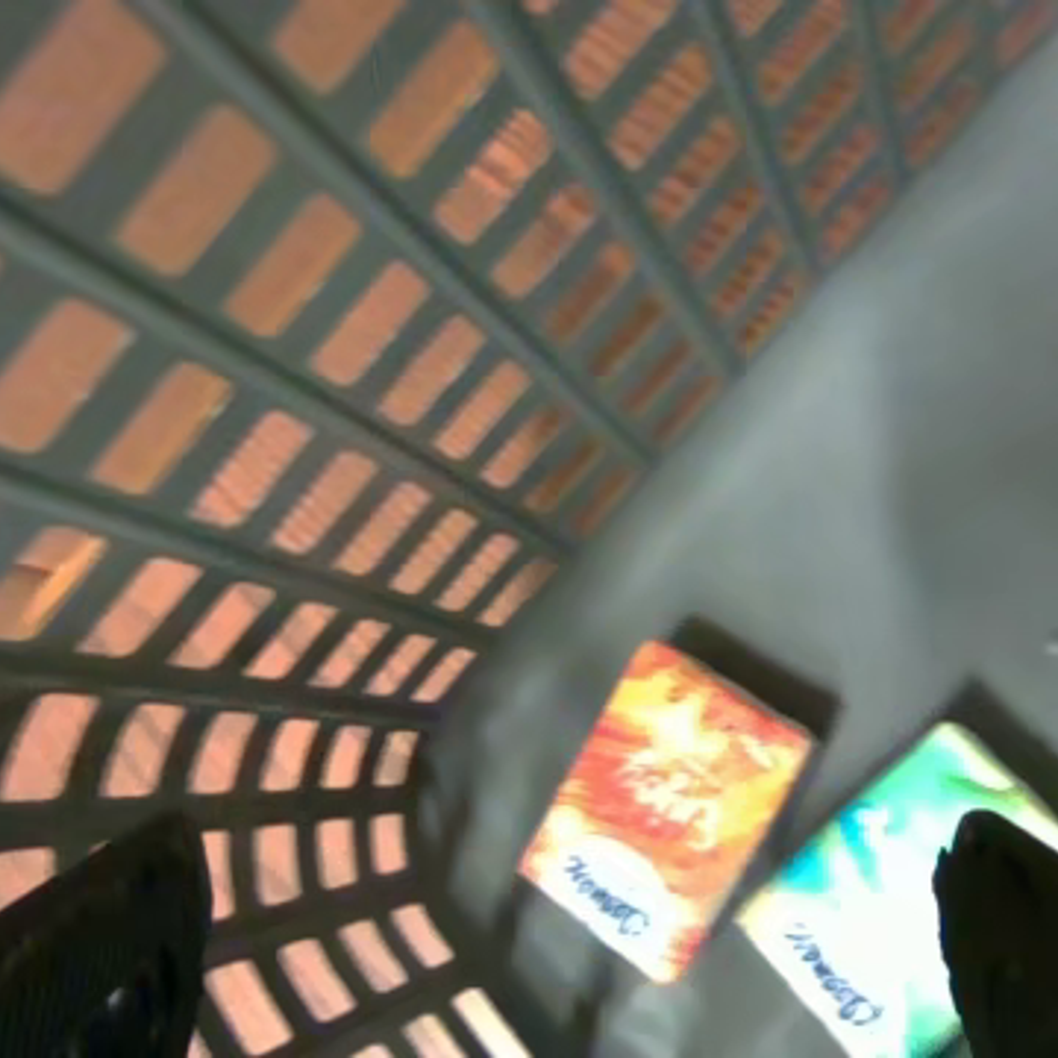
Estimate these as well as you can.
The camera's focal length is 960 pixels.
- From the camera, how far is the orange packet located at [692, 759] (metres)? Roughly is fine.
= 0.25
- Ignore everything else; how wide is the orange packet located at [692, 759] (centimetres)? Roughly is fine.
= 5
